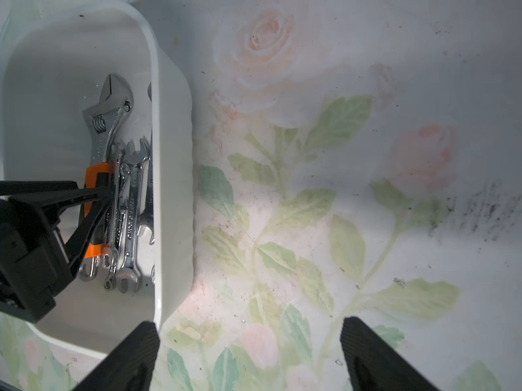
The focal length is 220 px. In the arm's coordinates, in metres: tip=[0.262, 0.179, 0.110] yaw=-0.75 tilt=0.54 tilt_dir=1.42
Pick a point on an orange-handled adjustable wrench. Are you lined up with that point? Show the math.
Orange-handled adjustable wrench: pixel (107, 115)
Going straight down, the gripper lands at: (279, 259)
Error right in the image ~ -0.186 m
Error up in the image ~ 0.133 m
Image right, in the arm's axes = (cos(yaw), sin(yaw)) = (cos(-0.75), sin(-0.75)) = (0.732, -0.682)
Image up, in the arm's axes = (-sin(yaw), cos(yaw)) = (0.682, 0.732)
Move = error right * image right + error up * image up = -0.186 * (0.732, -0.682) + 0.133 * (0.682, 0.732) = (-0.045, 0.224) m
New position = tip + move = (0.262, 0.179) + (-0.045, 0.224) = (0.217, 0.403) m
Length of the move = sqrt((-0.045)**2 + 0.224**2) = 0.228 m
Lined up (within 0.02 m)? 0.228 >= 0.02, so no
